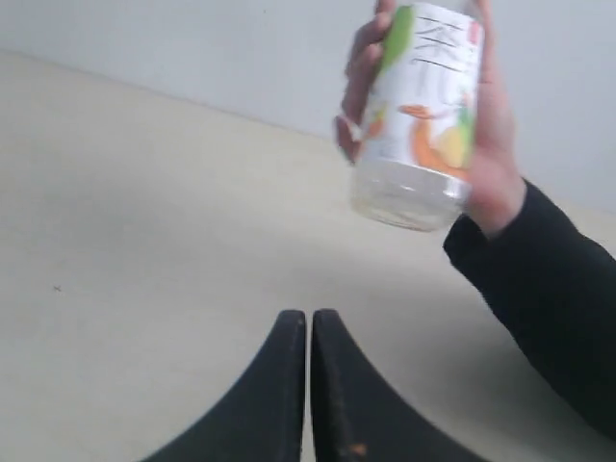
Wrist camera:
[INFO] camera depth of the black sleeve at (549, 279) (centimetres): 32.3
[INFO] the spot at pixel (113, 436) camera distance (centimetres): 38.3
[INFO] the spot at pixel (258, 263) range from camera (centimetres): 53.8
[INFO] closer to camera (the spot at pixel (560, 279) vs the spot at pixel (320, 39)): spot at pixel (560, 279)
[INFO] the spot at pixel (451, 281) distance from lens (centimetres): 56.3
